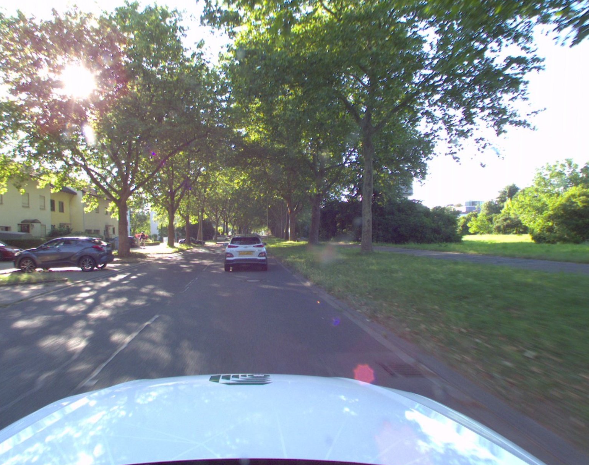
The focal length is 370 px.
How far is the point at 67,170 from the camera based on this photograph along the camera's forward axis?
22555 mm

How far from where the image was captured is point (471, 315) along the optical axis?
6053 mm

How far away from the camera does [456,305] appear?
22.6ft

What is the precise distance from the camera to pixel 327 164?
36.3 metres

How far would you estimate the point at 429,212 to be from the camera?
44.7m

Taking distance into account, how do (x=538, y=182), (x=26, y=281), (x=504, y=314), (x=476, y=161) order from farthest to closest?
(x=538, y=182)
(x=476, y=161)
(x=26, y=281)
(x=504, y=314)

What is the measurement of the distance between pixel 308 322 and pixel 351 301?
1.63 meters

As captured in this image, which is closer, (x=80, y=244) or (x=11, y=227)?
(x=80, y=244)

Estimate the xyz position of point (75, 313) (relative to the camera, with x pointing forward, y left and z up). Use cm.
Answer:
(687, 444, -161)

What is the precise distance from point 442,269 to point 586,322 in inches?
225

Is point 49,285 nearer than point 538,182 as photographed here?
Yes

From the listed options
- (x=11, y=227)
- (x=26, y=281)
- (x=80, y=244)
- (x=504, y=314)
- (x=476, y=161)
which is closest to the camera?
(x=504, y=314)

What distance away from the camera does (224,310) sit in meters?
7.31

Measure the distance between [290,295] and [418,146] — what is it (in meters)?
24.1

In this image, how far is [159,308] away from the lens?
751 centimetres

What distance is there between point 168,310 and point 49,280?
6875 mm

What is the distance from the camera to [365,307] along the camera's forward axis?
734cm

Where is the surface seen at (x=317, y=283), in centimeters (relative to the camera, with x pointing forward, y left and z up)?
(1096, -58, -146)

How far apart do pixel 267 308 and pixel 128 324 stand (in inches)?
110

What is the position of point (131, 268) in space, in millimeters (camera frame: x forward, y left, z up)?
(16654, 7854, -1698)

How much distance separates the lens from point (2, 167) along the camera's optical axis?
64.3 ft

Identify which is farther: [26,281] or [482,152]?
[482,152]

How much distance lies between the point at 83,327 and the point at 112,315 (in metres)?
0.85
